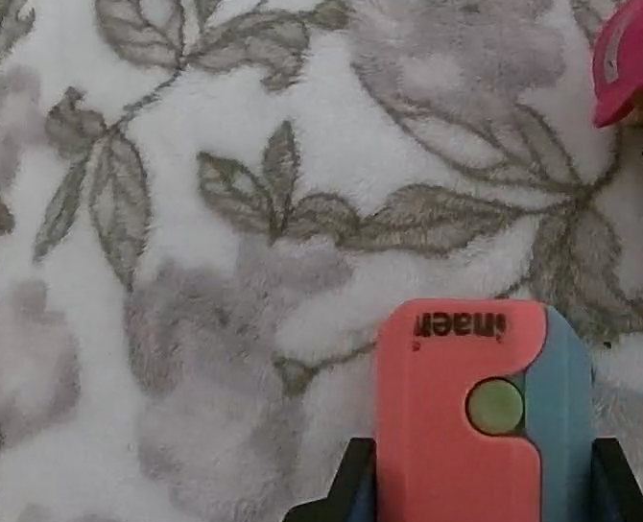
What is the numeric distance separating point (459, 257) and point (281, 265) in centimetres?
4.1

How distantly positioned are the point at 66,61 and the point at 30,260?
6.3 centimetres

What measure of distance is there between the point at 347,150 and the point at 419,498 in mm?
81

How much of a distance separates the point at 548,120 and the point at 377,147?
0.041 metres

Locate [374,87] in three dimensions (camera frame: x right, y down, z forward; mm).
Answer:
(12, -43, 141)

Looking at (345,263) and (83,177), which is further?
(83,177)

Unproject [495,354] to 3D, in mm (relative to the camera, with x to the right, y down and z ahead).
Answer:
(30, 17, 100)

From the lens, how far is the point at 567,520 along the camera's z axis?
9.1 cm

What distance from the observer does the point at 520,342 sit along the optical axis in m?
0.099

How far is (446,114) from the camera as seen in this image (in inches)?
5.32

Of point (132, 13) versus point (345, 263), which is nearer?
point (345, 263)

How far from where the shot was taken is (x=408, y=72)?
14.0 centimetres

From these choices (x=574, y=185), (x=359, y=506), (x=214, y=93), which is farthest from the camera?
(x=214, y=93)

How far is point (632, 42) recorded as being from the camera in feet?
0.318

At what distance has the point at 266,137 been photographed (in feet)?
0.476

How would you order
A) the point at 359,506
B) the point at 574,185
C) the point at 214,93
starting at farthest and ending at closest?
the point at 214,93 > the point at 574,185 > the point at 359,506

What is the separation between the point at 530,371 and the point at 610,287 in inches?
1.39

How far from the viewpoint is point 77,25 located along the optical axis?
6.80 inches

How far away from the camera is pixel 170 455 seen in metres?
0.134

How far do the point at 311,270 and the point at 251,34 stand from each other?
6.9 centimetres

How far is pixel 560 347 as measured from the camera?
0.325 ft

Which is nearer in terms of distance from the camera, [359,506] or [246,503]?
[359,506]

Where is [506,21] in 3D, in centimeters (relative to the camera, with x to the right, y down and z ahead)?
(4.4, -6.2, 13.7)
